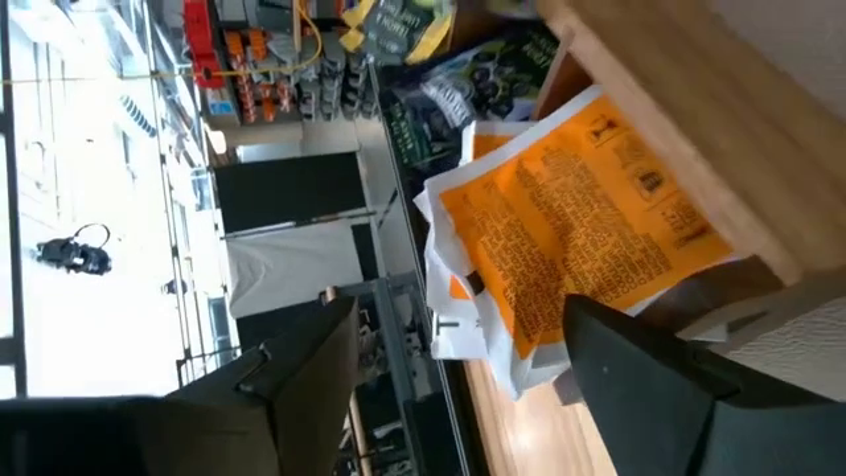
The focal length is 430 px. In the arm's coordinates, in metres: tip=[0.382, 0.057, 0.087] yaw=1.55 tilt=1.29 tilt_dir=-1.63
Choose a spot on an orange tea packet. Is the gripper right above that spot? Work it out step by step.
Orange tea packet: at (580, 217)
Where the gripper would land: (521, 308)
Gap right in the picture ≈ -0.004 m
Gap up in the picture ≈ 0.023 m
Picture right, in the arm's axes = (cos(yaw), sin(yaw)) = (cos(1.55), sin(1.55)) = (0.021, 1.000)
Picture up, in the arm's axes = (-sin(yaw), cos(yaw)) = (-1.000, 0.021)
Move = gap right · picture right + gap up · picture up = -0.004 · (0.021, 1.000) + 0.023 · (-1.000, 0.021) = (-0.023, -0.004) m
Target = tip + move = (0.382, 0.057) + (-0.023, -0.004) = (0.359, 0.053) m
Distance to move = √((-0.023)² + (-0.004)²) = 0.023 m
Lined up (within 0.02 m)? 0.023 ≥ 0.02, so no
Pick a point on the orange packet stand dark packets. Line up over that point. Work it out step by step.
Orange packet stand dark packets: at (461, 86)
Where the gripper would land: (521, 308)
Gap right in the picture ≈ -0.082 m
Gap up in the picture ≈ 0.059 m
Picture right, in the arm's axes = (cos(yaw), sin(yaw)) = (cos(1.55), sin(1.55)) = (0.021, 1.000)
Picture up, in the arm's axes = (-sin(yaw), cos(yaw)) = (-1.000, 0.021)
Move = gap right · picture right + gap up · picture up = -0.082 · (0.021, 1.000) + 0.059 · (-1.000, 0.021) = (-0.061, -0.081) m
Target = tip + move = (0.382, 0.057) + (-0.061, -0.081) = (0.321, -0.024) m
Distance to move = √((-0.061)² + (-0.081)²) = 0.101 m
Lined up already (within 0.02 m)? 0.101 ≥ 0.02, so no
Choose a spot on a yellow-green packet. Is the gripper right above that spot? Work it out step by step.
Yellow-green packet: at (395, 27)
Where the gripper would land: (521, 308)
Gap right in the picture ≈ -0.129 m
Gap up in the picture ≈ 0.088 m
Picture right, in the arm's axes = (cos(yaw), sin(yaw)) = (cos(1.55), sin(1.55)) = (0.021, 1.000)
Picture up, in the arm's axes = (-sin(yaw), cos(yaw)) = (-1.000, 0.021)
Move = gap right · picture right + gap up · picture up = -0.129 · (0.021, 1.000) + 0.088 · (-1.000, 0.021) = (-0.091, -0.127) m
Target = tip + move = (0.382, 0.057) + (-0.091, -0.127) = (0.291, -0.070) m
Distance to move = √((-0.091)² + (-0.127)²) = 0.156 m
Lined up (within 0.02 m)? 0.156 ≥ 0.02, so no
